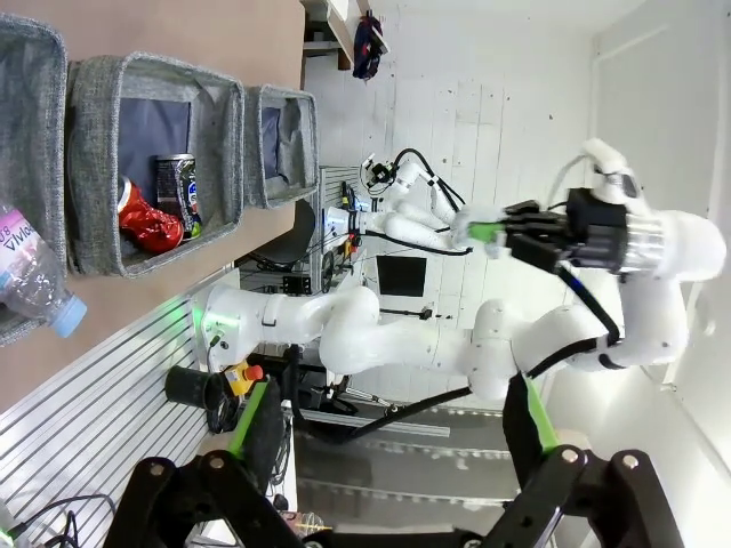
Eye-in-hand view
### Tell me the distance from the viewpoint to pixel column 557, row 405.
approx. 372.8 cm

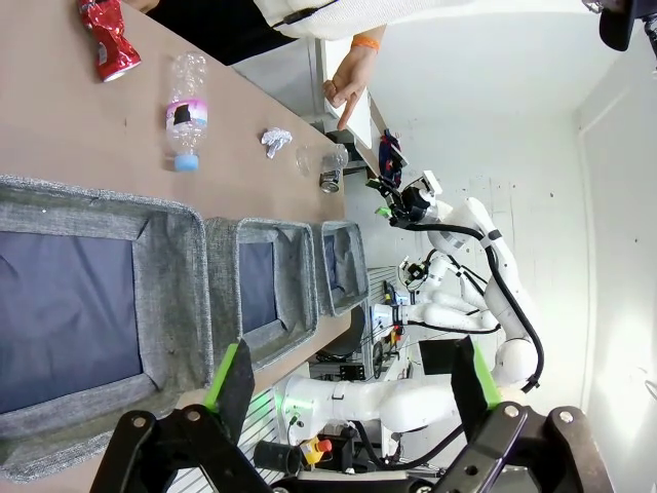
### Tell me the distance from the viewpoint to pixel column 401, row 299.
approx. 245.3 cm

